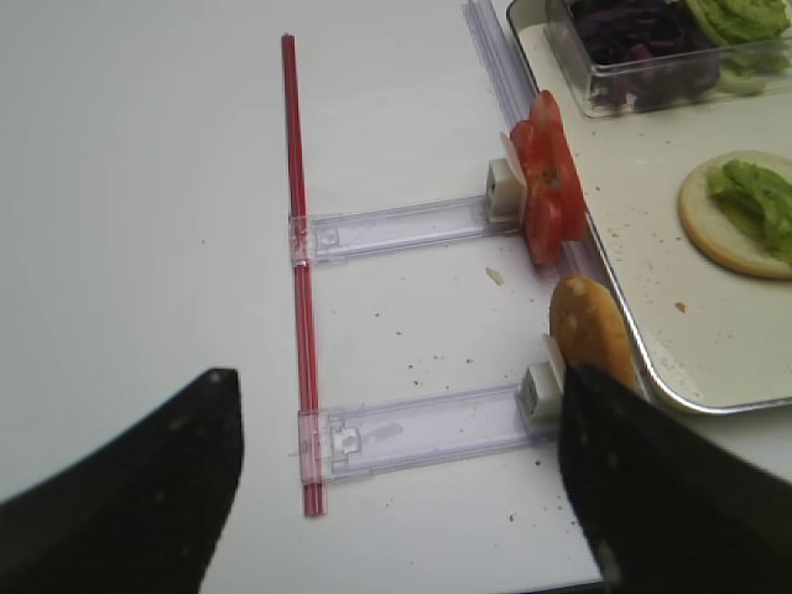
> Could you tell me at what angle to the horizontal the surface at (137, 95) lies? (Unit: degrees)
approx. 0°
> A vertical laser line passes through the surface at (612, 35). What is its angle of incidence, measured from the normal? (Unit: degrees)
approx. 11°
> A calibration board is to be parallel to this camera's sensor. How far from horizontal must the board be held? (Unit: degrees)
approx. 31°
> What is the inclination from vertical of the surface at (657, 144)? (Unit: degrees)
approx. 89°
